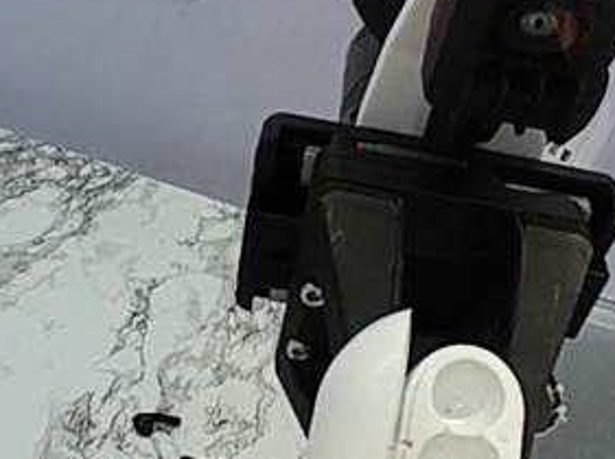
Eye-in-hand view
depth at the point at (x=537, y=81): 14.6 cm
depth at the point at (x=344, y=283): 15.9 cm
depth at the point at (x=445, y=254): 18.6 cm
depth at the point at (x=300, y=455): 48.0 cm
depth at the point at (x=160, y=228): 65.5 cm
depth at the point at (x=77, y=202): 64.5 cm
